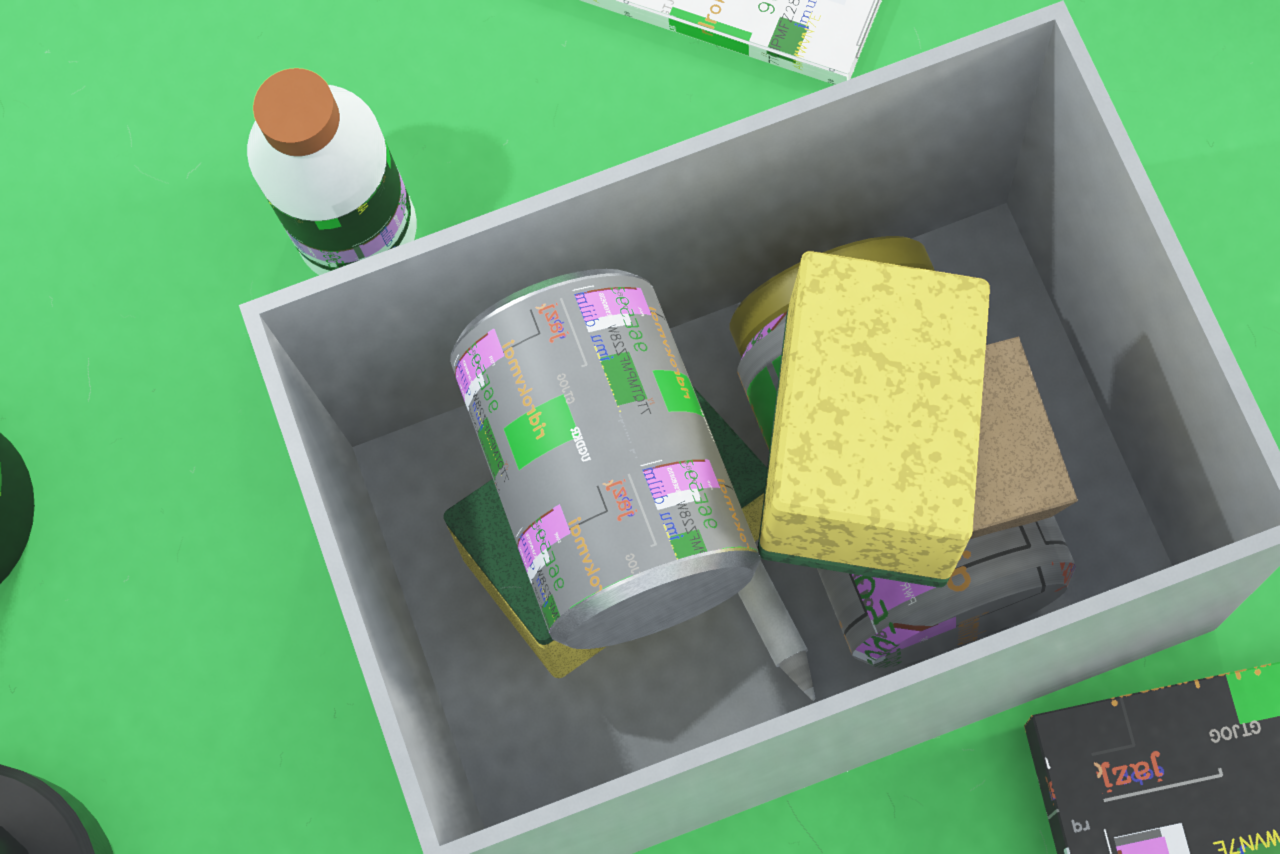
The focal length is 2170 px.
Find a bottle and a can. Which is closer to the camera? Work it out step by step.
Bottle: pixel (327, 171), depth ≈ 82.3 cm
Can: pixel (602, 458), depth ≈ 69.4 cm
Compare the depths: 69.4 < 82.3
Closer to the camera: can
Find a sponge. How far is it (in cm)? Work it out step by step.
Position in the image: (876, 421)
Edge pixels: (860, 574), (898, 265)
Apparent size = sqrt((898 - 860)^2 + (574 - 265)^2) = 311 px
Actual size ≈ 10.5 cm
Depth = focal length * actual size / apparent size = 2170 * 10.5 / 311 = 73.3 cm
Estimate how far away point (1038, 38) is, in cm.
75.5
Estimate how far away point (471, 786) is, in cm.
85.1
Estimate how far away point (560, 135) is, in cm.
92.9
